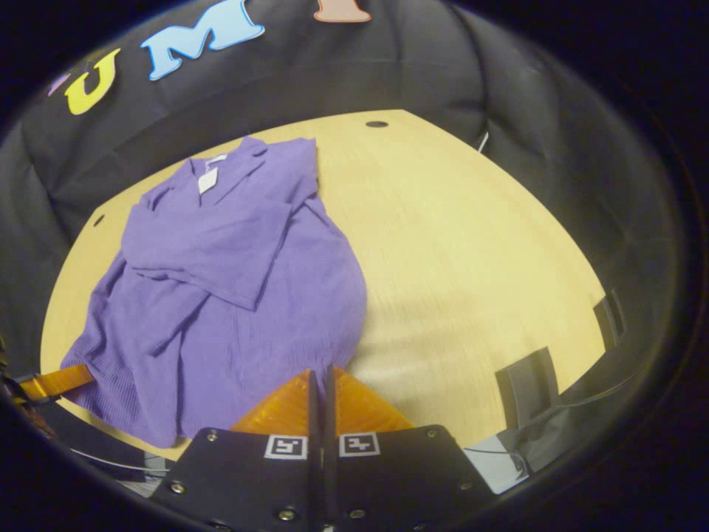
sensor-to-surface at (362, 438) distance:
66 millimetres
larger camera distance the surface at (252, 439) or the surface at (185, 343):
The surface at (185, 343)
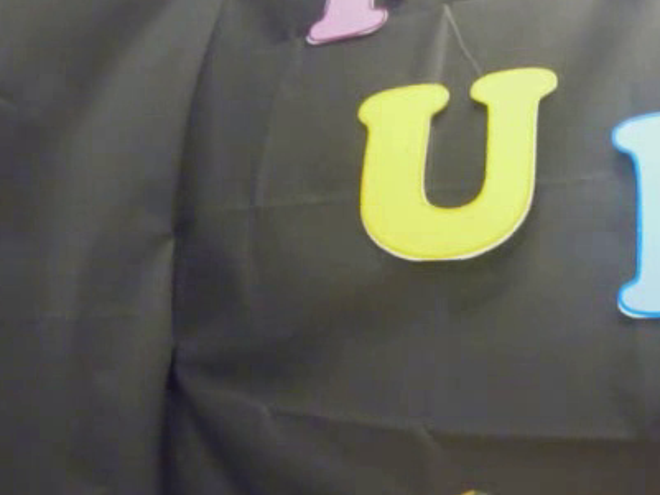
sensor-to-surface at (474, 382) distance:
750 millimetres
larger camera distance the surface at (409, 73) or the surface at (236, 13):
The surface at (236, 13)
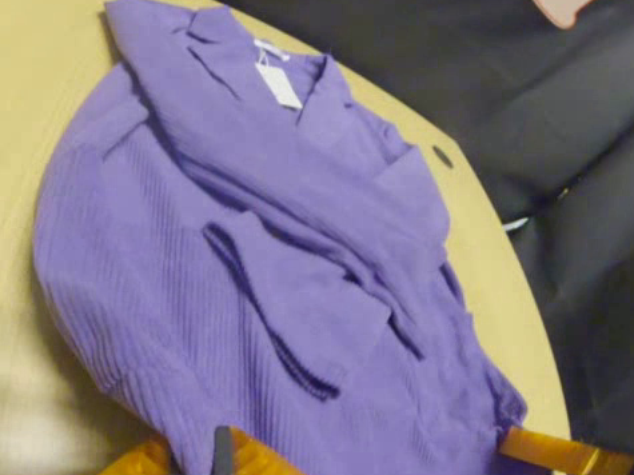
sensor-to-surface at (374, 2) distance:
681 millimetres
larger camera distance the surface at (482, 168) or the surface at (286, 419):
The surface at (482, 168)
